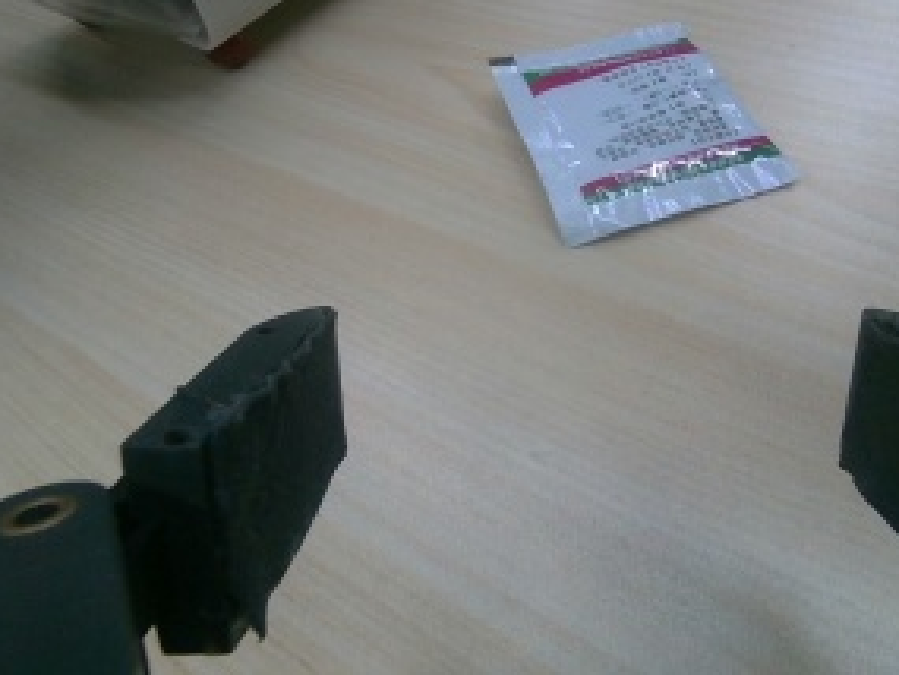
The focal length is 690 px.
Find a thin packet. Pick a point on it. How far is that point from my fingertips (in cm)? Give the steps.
Where the fingertips would meet: at (583, 336), depth: about 11.2 cm
Thin packet: at (648, 146), depth: about 19.9 cm
Forward = object depth - fingertip depth = 19.9 - 11.2 = 8.7 cm
Right of the fingertips: about 2.6 cm
Down from the fingertips: about -5.0 cm
Total distance = sqrt(forward^2 + right^2 + down^2) = sqrt(8.7^2 + 2.6^2 + (-5.0)^2) = 10.4 cm
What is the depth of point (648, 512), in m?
0.140
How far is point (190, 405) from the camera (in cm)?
6.8
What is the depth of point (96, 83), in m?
0.272
